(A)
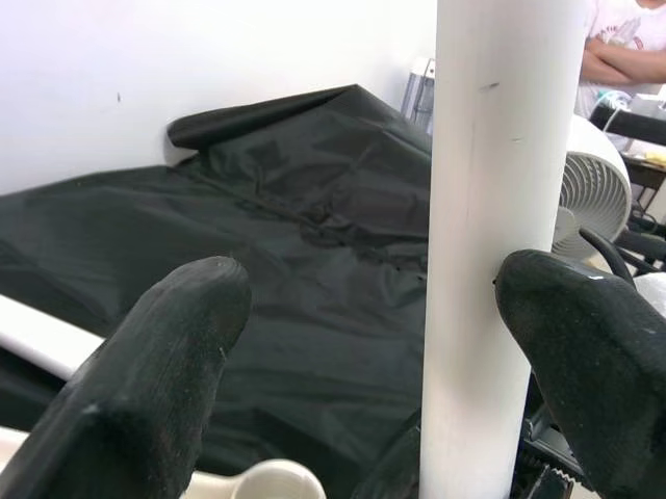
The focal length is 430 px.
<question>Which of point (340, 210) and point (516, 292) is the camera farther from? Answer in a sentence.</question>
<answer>Point (340, 210) is farther.</answer>
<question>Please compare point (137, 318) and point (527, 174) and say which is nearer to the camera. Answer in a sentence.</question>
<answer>It looks like point (137, 318) is nearer.</answer>
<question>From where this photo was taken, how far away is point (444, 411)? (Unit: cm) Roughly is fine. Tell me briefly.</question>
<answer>Roughly 12 centimetres.</answer>
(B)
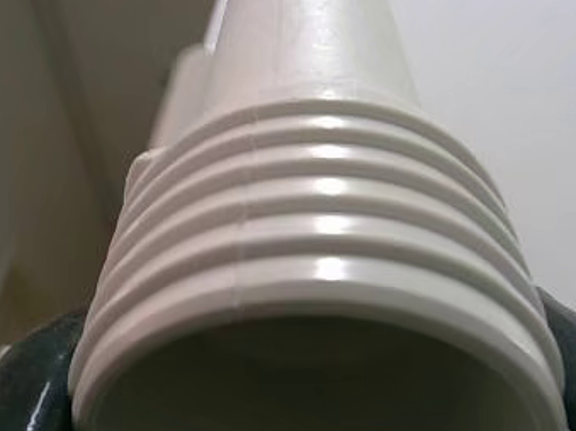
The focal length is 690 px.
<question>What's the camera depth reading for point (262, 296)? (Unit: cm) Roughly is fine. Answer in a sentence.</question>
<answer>The camera is 5 centimetres from point (262, 296).</answer>
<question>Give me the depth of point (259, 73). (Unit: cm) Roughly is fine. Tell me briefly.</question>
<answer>About 9 centimetres from the camera.</answer>
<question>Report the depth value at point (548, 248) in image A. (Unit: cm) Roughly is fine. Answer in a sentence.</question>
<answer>The depth is 10 centimetres.</answer>
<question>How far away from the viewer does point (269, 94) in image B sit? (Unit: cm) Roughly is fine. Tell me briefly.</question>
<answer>Estimated at 7 centimetres.</answer>
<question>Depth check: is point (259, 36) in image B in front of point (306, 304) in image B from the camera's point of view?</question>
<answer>nope</answer>
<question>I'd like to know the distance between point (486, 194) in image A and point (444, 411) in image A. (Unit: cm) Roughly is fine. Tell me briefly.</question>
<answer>6 centimetres</answer>
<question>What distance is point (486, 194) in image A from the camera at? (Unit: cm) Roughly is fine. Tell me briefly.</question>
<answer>Somewhere near 9 centimetres.</answer>
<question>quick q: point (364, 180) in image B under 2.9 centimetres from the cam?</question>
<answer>nope</answer>
